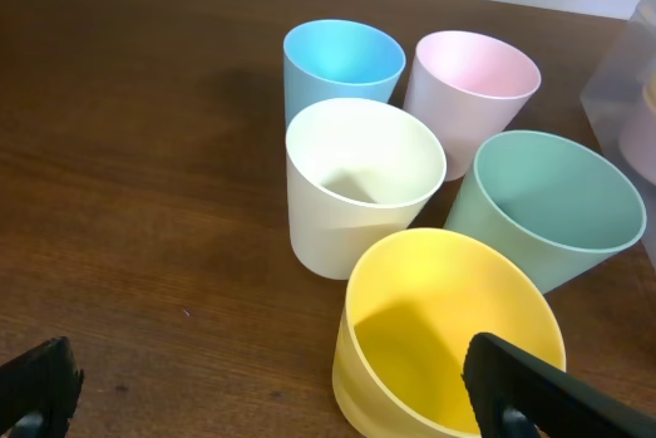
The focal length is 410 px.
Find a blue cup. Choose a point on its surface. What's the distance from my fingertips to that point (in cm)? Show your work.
Where the fingertips would meet: pixel (272, 357), depth ~ 9.5 cm
Blue cup: pixel (343, 57), depth ~ 28.5 cm
Ahead = object depth - fingertip depth = 28.5 - 9.5 = 19.0 cm
Right of the fingertips ~ 4.7 cm
Down from the fingertips ~ -14.3 cm
Distance = sqrt(ahead**2 + right**2 + down**2) = sqrt(19.0**2 + 4.7**2 + (-14.3)**2) = 24.2 cm
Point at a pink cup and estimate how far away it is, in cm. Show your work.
Pixel: (646, 142)
Edge pixels: (647, 90), (647, 178)
Span in the image = 178 - 90 = 88 px
True span ~ 6.4 cm
Distance = focal length * true span / span in the image = 410 * 6.4 / 88 = 29.8 cm
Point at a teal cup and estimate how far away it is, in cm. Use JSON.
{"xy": [548, 205], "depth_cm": 23.1}
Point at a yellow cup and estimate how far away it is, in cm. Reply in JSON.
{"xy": [438, 289], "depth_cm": 18.4}
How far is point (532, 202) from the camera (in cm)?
23.7
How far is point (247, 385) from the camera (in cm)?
20.5
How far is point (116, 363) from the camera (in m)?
0.208
